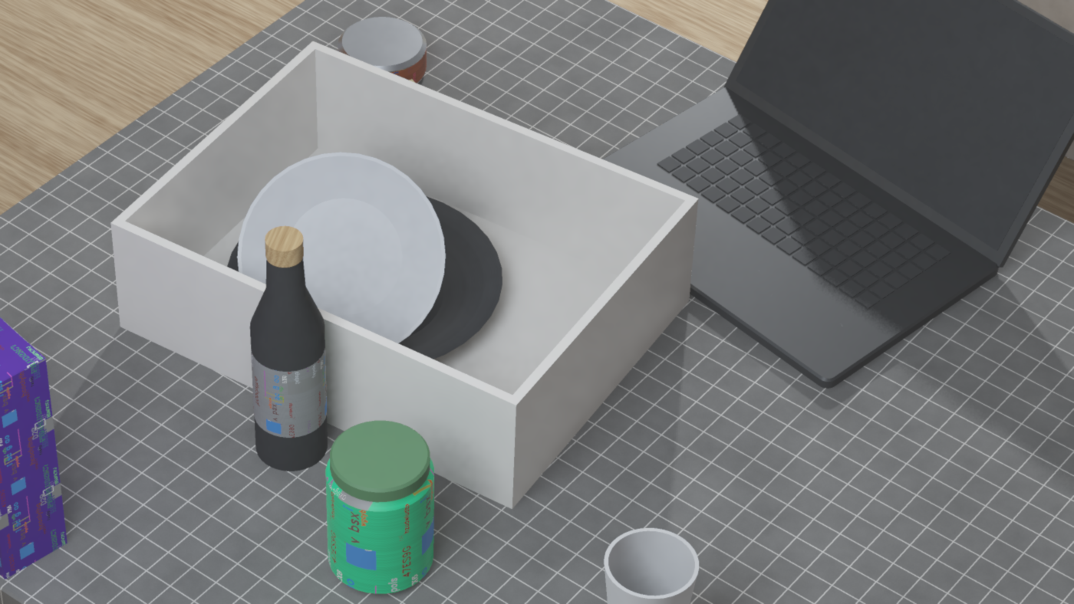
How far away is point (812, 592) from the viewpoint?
2299 mm

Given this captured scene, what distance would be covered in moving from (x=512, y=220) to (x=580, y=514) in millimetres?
352

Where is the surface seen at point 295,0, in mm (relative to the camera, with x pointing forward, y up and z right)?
(3886, 408, -326)

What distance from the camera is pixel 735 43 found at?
3847 millimetres

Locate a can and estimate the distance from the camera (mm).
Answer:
[387, 46], 2747 mm

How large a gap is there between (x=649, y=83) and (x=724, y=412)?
451 millimetres

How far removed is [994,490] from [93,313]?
2.597ft

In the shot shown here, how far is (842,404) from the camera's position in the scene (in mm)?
2458

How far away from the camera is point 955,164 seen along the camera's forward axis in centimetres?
260.7

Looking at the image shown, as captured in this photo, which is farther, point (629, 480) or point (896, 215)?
point (896, 215)

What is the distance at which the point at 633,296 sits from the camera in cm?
241.6

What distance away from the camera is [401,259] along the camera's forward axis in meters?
2.467

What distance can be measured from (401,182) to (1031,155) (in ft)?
1.866

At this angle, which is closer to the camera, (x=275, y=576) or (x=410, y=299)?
(x=275, y=576)

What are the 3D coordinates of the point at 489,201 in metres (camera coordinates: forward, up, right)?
(2.598, 0.091, -0.043)

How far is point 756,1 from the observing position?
3.918 metres

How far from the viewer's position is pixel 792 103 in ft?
8.892

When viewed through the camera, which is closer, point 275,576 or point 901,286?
point 275,576

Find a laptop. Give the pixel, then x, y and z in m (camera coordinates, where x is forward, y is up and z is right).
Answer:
(865, 168), at (2.662, 0.124, 0.304)
